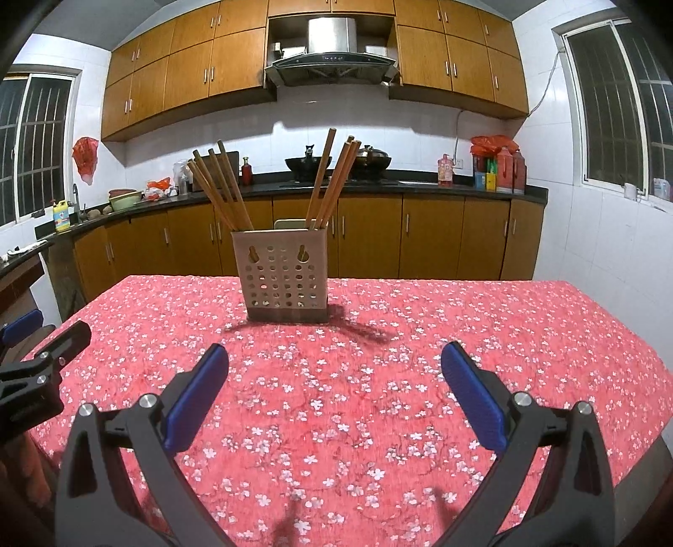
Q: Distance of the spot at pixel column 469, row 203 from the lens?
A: Its depth is about 141.7 cm.
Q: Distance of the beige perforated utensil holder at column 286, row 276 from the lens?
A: Its depth is about 35.8 cm.
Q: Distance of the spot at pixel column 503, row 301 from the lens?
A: Its depth is about 42.6 cm.
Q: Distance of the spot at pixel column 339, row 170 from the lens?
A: Its depth is about 27.6 cm.
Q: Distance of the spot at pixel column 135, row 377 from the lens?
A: Its depth is about 23.8 cm.
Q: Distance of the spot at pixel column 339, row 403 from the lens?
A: Its depth is about 23.8 cm.
